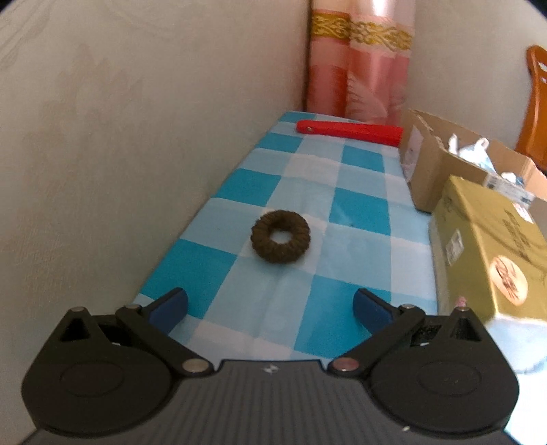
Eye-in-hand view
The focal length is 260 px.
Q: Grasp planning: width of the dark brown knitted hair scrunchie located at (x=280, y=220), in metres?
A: 0.042 m.
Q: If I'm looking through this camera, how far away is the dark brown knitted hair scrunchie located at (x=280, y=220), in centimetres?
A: 19.0 cm.
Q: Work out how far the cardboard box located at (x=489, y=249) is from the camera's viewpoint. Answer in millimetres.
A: 103 mm.
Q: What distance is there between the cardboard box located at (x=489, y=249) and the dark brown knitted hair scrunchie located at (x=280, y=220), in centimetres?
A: 14.5 cm.
